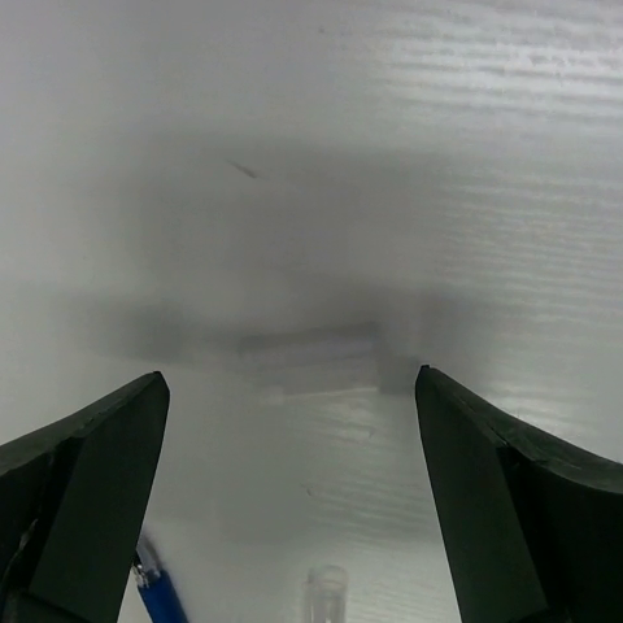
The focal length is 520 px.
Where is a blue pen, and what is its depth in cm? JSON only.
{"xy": [160, 597], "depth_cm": 19.2}
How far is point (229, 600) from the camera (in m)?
0.195
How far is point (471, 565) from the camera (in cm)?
10.1
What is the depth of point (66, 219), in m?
0.157
